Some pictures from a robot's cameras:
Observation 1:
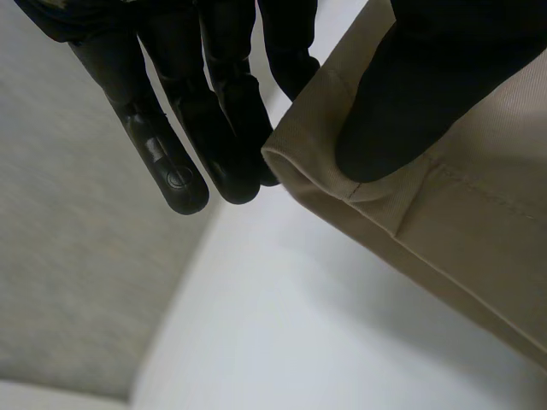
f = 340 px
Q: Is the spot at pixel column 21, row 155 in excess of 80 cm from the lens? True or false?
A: False.
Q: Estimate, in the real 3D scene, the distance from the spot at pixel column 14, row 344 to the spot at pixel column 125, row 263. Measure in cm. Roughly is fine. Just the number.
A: 21
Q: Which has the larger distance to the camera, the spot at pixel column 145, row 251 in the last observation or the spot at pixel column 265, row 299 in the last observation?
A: spot at pixel column 145, row 251 in the last observation
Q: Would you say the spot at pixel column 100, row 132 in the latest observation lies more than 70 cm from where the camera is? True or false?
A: False.
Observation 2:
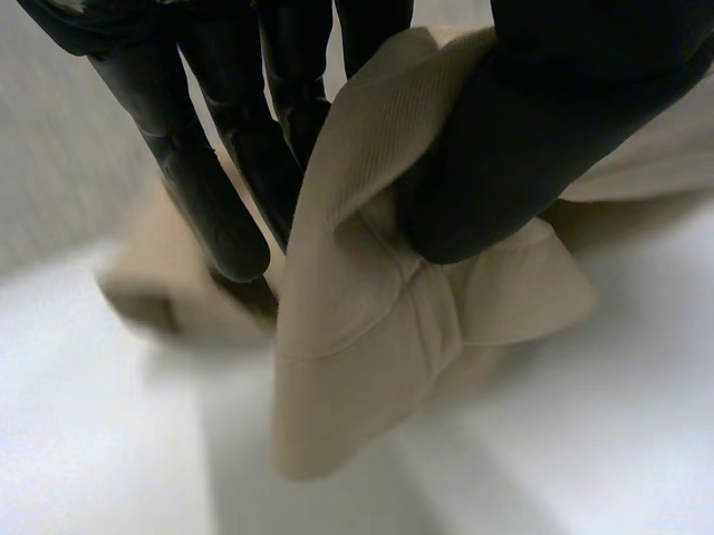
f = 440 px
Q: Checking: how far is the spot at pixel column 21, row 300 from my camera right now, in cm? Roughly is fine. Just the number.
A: 46
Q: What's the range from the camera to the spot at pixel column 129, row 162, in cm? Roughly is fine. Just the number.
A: 61
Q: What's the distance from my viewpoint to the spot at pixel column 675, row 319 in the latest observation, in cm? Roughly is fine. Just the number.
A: 32
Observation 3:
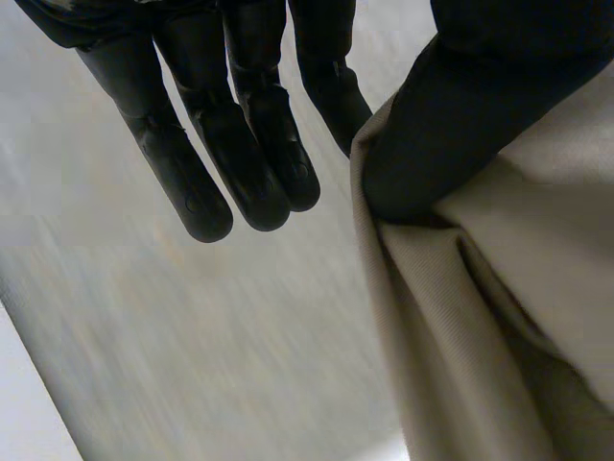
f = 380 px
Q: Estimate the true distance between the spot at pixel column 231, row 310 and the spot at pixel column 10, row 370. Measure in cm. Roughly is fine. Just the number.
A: 33
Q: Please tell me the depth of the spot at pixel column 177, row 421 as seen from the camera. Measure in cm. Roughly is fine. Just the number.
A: 58
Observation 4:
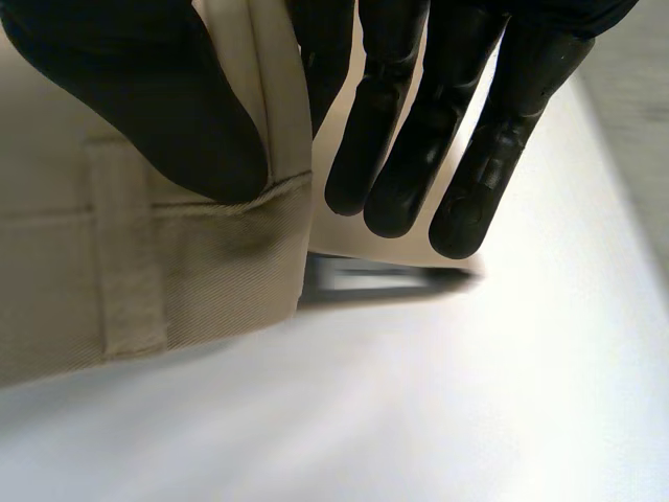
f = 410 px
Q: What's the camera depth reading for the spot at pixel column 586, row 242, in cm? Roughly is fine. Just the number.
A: 50
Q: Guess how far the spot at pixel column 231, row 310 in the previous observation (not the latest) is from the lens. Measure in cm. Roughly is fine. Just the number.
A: 60
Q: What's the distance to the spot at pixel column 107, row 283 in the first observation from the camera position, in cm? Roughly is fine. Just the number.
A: 61
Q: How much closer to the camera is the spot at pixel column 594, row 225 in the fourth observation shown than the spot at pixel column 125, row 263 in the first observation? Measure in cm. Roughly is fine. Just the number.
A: 9
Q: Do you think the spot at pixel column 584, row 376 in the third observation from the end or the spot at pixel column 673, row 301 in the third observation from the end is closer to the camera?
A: spot at pixel column 584, row 376 in the third observation from the end
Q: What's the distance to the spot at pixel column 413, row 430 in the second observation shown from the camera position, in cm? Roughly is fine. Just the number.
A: 27
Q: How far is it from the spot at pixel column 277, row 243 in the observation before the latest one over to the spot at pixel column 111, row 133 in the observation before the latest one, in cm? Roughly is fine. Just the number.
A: 33
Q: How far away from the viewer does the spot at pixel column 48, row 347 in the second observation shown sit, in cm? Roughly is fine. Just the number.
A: 37
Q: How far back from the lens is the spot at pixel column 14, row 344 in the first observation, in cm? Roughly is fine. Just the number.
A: 55
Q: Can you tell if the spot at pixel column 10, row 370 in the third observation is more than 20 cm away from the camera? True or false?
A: True.
